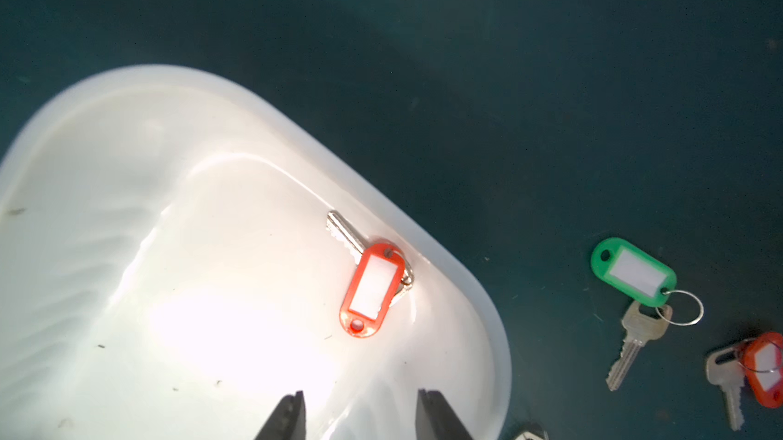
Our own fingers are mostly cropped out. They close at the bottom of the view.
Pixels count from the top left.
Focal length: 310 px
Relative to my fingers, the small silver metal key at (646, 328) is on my right.
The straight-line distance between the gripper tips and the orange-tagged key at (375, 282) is 7 cm.
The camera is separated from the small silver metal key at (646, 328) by 17 cm.
